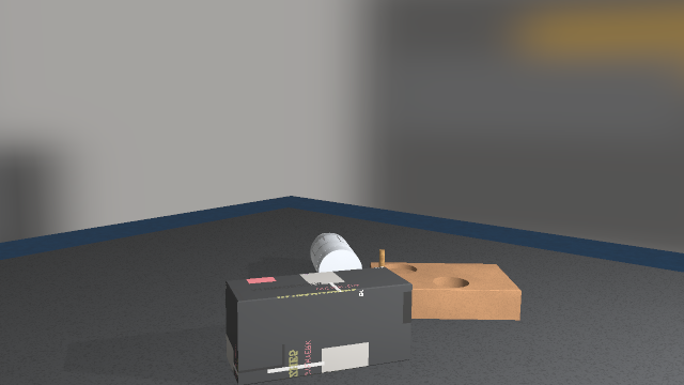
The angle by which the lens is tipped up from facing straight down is 81°.
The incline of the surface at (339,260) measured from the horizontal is 90°.
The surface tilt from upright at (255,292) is 90°.
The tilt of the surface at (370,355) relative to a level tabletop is 90°.
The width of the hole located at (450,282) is 36 mm.
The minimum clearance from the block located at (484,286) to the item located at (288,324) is 44 mm.
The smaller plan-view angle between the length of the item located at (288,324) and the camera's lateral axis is 20°.
